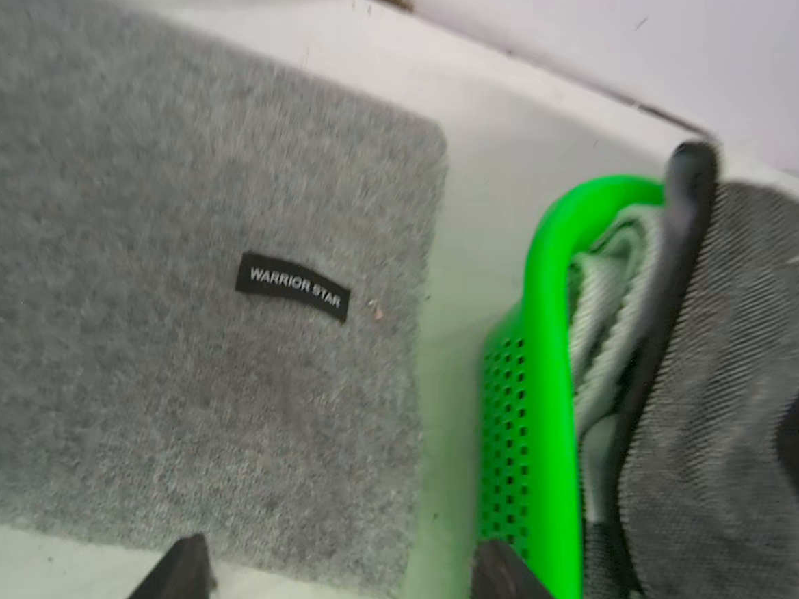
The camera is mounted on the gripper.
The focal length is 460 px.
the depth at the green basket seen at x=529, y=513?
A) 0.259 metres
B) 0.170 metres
B)
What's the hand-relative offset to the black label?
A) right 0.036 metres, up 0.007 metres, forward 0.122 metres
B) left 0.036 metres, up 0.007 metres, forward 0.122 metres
B)
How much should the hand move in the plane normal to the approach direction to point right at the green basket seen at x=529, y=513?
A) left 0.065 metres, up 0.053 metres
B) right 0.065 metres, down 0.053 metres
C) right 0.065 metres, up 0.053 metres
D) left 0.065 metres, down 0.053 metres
B)
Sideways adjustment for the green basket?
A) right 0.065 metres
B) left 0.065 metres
A)
